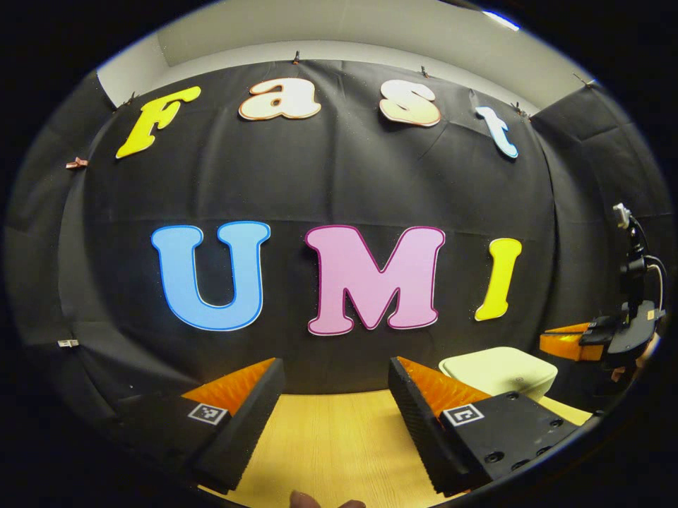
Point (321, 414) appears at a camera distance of 511 mm.
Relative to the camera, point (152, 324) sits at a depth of 457 mm.
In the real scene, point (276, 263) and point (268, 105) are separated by 497 mm, point to point.
